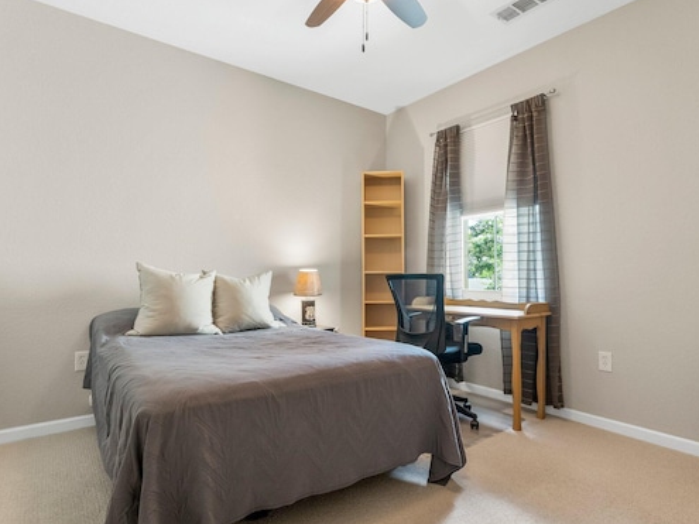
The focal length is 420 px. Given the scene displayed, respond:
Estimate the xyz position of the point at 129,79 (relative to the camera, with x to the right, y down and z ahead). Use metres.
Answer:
(-1.56, -1.29, 3.07)

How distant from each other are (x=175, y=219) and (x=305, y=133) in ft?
4.78

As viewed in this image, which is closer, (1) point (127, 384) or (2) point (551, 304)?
(1) point (127, 384)

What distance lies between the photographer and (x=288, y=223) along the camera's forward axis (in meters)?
3.81

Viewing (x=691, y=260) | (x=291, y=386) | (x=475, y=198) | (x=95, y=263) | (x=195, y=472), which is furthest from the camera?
(x=475, y=198)

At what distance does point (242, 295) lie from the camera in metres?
2.91

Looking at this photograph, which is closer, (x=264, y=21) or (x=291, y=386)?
(x=291, y=386)

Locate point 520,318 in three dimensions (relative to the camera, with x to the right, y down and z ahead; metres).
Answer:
(1.13, 0.37, 2.76)

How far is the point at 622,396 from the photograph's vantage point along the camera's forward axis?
8.78 ft

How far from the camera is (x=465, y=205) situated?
373 centimetres

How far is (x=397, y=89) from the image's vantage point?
398 centimetres

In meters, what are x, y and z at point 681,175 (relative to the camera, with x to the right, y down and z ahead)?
(1.94, -0.50, 2.46)

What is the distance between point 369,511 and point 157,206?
8.19 ft

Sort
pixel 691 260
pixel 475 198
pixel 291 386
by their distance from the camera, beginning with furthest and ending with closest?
pixel 475 198, pixel 691 260, pixel 291 386

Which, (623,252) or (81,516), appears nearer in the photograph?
(81,516)

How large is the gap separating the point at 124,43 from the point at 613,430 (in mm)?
4247

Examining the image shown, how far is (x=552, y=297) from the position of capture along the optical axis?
3.01 metres

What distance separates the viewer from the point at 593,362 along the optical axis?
9.29 feet

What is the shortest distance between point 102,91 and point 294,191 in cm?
159

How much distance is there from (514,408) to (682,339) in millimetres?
1052

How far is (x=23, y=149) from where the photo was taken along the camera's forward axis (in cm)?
266

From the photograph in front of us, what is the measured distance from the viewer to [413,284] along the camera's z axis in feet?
9.48

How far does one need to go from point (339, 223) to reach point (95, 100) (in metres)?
2.15
